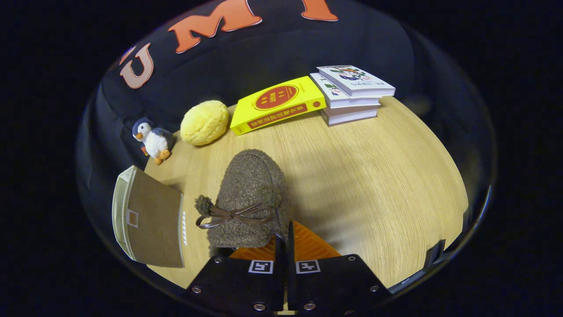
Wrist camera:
In this image, the depth of pixel x=219, y=139 is roughly 40.6 cm.
The distance between the lens and the wooden table seen at x=374, y=176 is 24.4 cm.
In camera coordinates, the fuzzy brown shoe seen at x=250, y=198 has a depth of 12.9 cm.
As for pixel x=352, y=199 and pixel x=172, y=182, the farther away is pixel x=172, y=182.
Measured from the camera, pixel x=378, y=76 is 42.3 cm away.
Pixel x=374, y=90 lies at roughly 26.8 cm from the camera.
